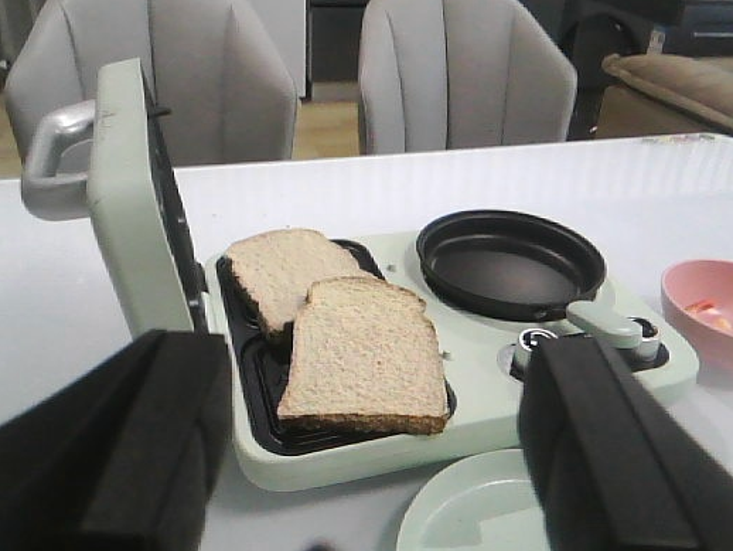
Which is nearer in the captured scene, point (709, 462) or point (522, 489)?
point (709, 462)

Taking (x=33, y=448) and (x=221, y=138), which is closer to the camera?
(x=33, y=448)

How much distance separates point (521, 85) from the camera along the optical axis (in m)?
1.424

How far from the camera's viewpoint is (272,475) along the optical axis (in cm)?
43.1

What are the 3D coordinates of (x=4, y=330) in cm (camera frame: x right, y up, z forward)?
(-31.1, -4.7, 61.5)

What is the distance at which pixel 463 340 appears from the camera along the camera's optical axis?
1.742 feet

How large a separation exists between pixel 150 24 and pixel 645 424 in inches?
52.92

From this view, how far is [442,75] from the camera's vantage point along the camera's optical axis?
1.432m

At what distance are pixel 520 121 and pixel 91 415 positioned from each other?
57.04 inches

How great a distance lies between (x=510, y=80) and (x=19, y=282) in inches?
42.10

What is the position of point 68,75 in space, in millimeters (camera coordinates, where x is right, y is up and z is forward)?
(-515, 345, 1201)

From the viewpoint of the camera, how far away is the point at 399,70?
4.492 feet

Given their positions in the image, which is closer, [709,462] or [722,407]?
[709,462]

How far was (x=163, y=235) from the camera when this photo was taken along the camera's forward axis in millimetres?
326

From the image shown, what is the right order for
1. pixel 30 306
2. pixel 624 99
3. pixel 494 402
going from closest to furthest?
pixel 494 402 < pixel 30 306 < pixel 624 99

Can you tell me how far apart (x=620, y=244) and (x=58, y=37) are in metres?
0.979

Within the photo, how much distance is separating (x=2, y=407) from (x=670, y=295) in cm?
54.2

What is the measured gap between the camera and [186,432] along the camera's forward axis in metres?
0.089

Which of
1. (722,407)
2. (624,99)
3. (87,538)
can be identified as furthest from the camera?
(624,99)

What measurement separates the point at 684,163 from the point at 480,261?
550 mm

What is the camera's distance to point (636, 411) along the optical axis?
0.093 metres

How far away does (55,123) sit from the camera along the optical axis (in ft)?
1.421

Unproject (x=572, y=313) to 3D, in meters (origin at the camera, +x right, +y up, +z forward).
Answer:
(0.152, -0.028, 0.511)
